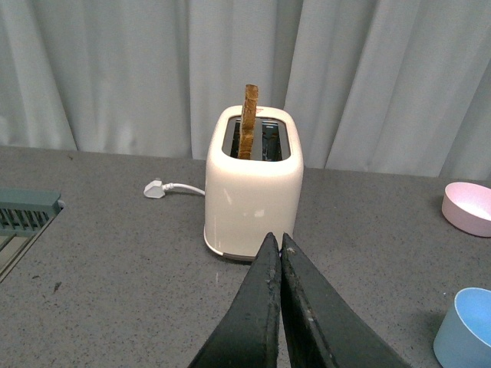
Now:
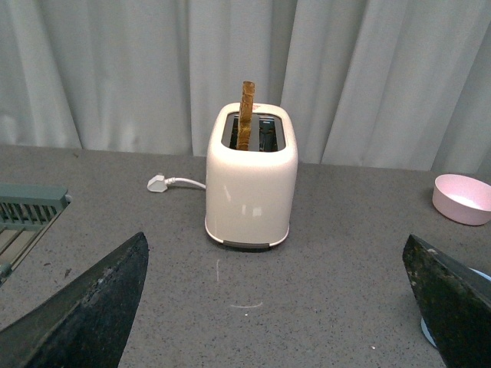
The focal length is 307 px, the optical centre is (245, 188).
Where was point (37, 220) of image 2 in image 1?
[28, 226]
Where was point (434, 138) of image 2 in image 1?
[444, 143]
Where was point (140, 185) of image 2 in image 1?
[136, 190]
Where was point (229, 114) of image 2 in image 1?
[230, 118]
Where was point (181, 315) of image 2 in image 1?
[177, 335]
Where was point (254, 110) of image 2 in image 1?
[257, 114]
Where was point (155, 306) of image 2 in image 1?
[149, 325]
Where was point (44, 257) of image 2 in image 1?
[33, 270]
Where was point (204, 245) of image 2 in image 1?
[202, 257]
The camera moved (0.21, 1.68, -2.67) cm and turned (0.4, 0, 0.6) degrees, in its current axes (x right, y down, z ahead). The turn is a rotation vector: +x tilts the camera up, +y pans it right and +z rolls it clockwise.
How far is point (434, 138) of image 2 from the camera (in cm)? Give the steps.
Same point in image 1: (444, 143)
Lens distortion: small
With the camera's turn undone = (444, 143) rotated by (-0.4, 0, -0.6) degrees = (443, 143)
Disparity in x = 443 - 434 = 9 px, too small to triangulate
Estimated depth ≈ 68.0 cm
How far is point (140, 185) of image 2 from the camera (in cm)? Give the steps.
Same point in image 1: (136, 190)
Lens distortion: small
With the camera's turn undone = (136, 190) rotated by (-0.4, 0, -0.6) degrees = (136, 193)
Disparity in y = 193 - 185 = 8 px, too small to triangulate
Estimated depth ≈ 61.5 cm
